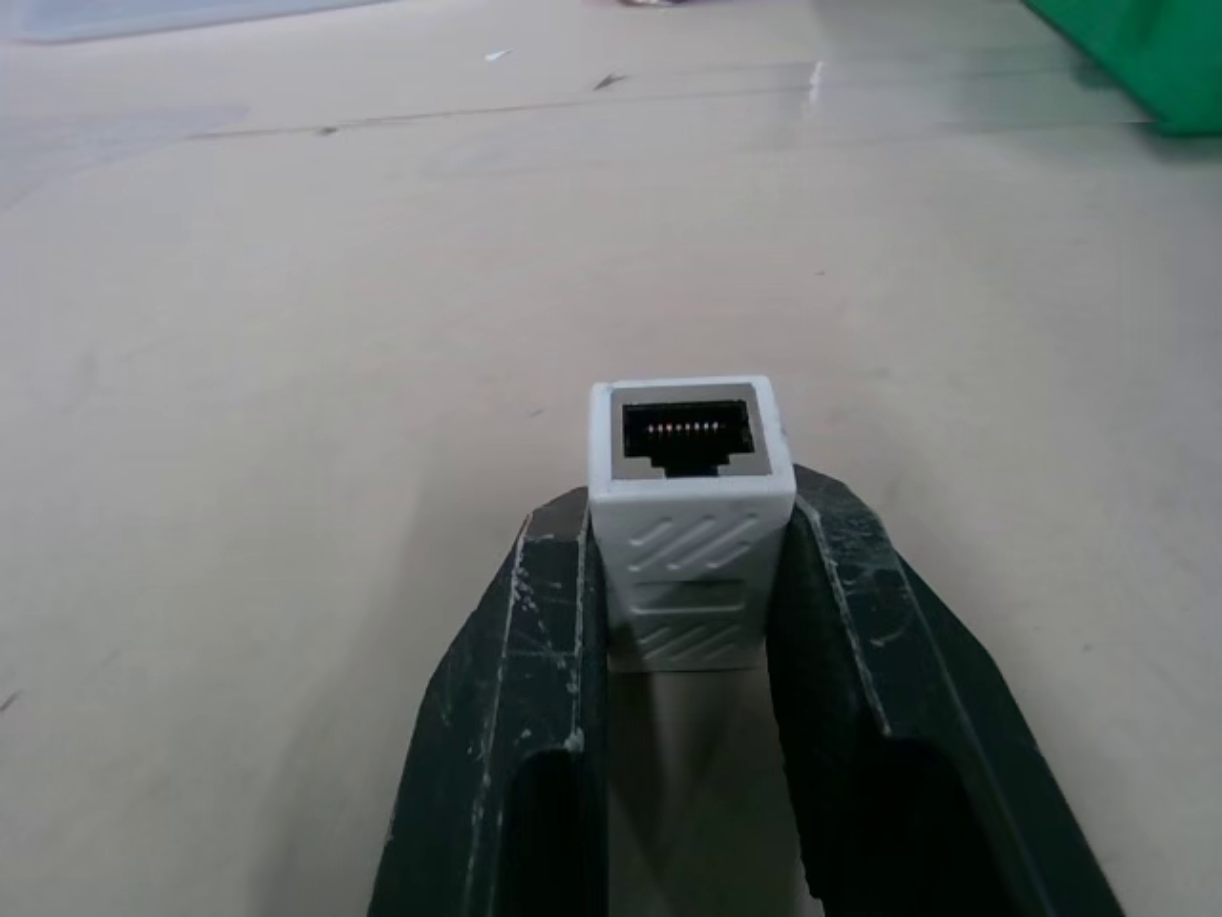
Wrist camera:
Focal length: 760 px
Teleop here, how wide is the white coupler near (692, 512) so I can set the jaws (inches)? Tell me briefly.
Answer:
The width of the white coupler near (692, 512) is 0.8 in.
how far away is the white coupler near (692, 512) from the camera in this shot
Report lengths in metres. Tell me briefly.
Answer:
The white coupler near (692, 512) lies at roughly 0.077 m from the camera.
